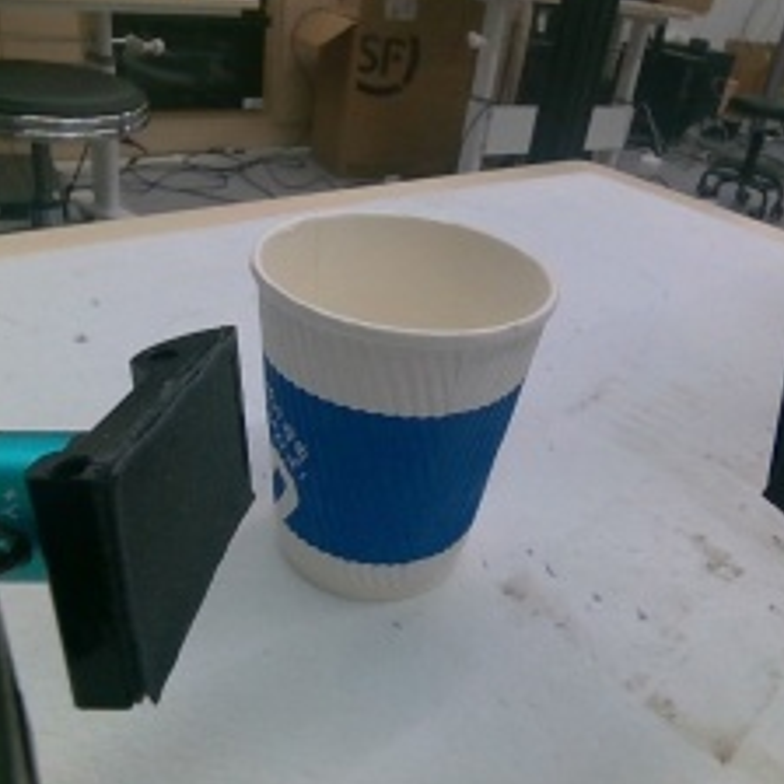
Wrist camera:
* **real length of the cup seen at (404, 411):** 11 cm
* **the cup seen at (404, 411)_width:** 6 cm
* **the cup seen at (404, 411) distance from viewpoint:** 17 cm
